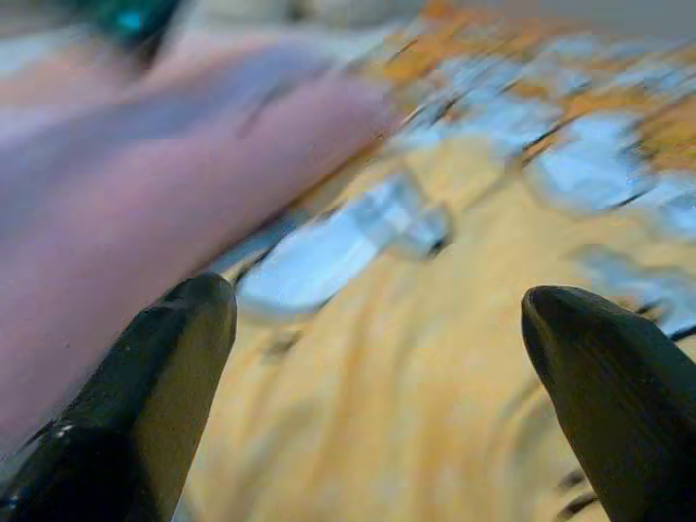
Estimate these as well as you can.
In this photo, of point (234, 402) and point (582, 108), the more distant one is point (582, 108).
The segment joining point (582, 108) and point (337, 251) has a length of 49.9 cm.
Measured from the camera, the farther of point (54, 248) and point (337, 251) is point (337, 251).
Of point (162, 154) and point (660, 194), the more distant from the viewpoint is point (660, 194).
In this image, the depth of point (561, 214) is roughly 37.7 cm.
